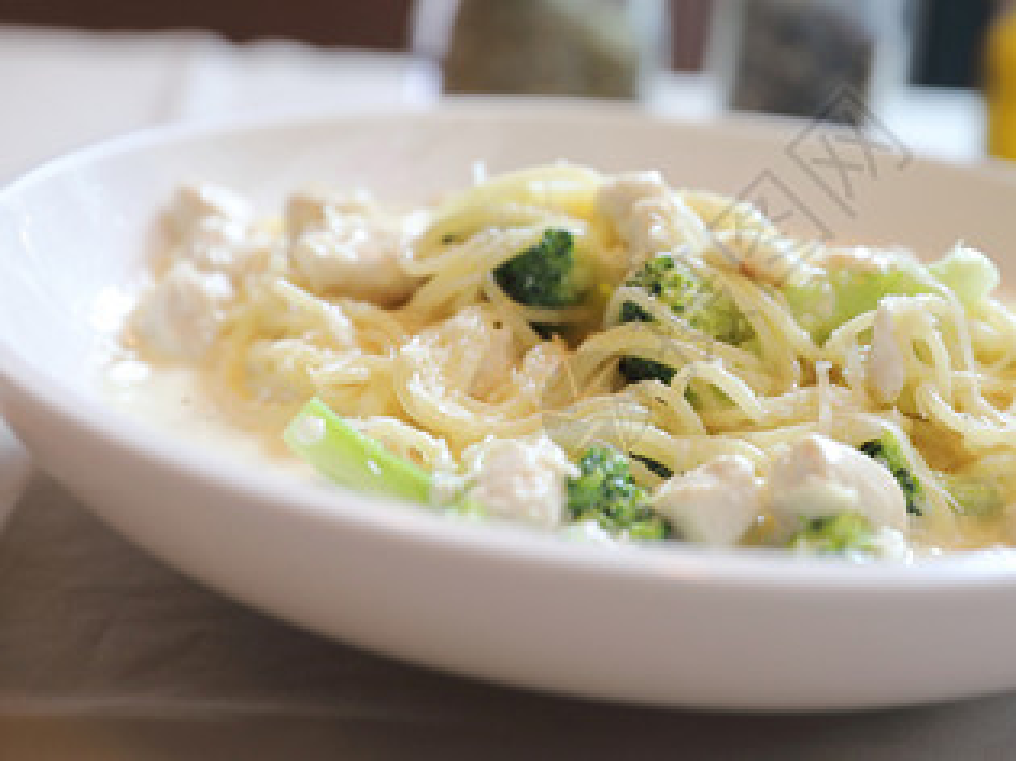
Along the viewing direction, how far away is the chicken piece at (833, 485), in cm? 34.9 centimetres
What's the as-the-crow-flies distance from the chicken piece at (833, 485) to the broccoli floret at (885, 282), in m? 0.074 metres
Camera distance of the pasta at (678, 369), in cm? 40.2 centimetres
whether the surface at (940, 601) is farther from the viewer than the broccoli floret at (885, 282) no
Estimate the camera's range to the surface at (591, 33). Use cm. 63.9 centimetres
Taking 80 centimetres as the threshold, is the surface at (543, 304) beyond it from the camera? no
